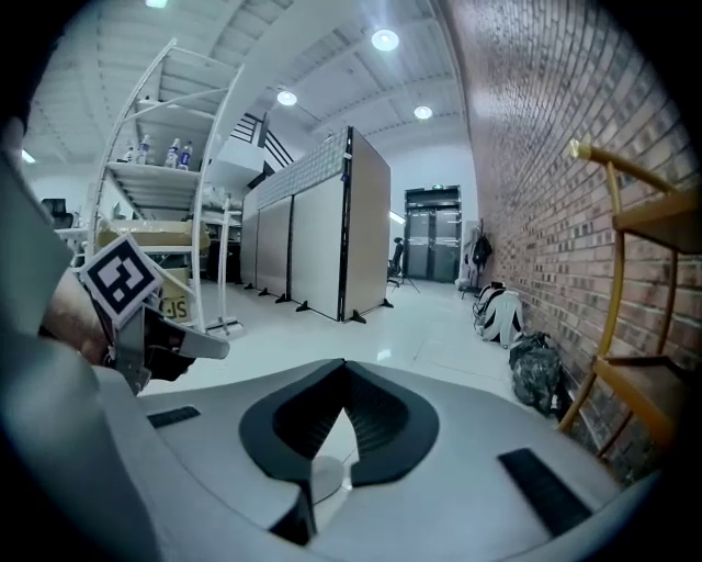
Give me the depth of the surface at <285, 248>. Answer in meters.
Roughly 2.001 meters

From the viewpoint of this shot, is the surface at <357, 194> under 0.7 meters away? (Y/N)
N

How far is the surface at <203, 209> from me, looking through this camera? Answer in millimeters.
Roughly 2979 millimeters

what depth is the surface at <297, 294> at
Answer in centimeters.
Roughly 188.9 centimeters

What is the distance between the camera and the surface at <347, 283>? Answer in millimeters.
Roughly 1419 millimeters

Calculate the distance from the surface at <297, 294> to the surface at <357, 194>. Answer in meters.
Roughly 1.255 meters

